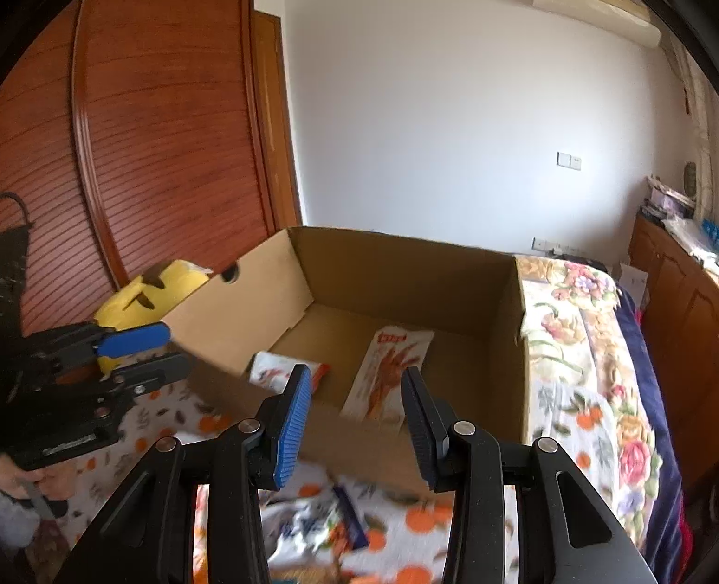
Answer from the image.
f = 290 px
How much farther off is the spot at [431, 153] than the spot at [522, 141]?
1.0 ft
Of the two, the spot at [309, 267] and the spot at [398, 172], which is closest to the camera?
the spot at [309, 267]
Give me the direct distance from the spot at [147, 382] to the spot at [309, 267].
1.0 ft
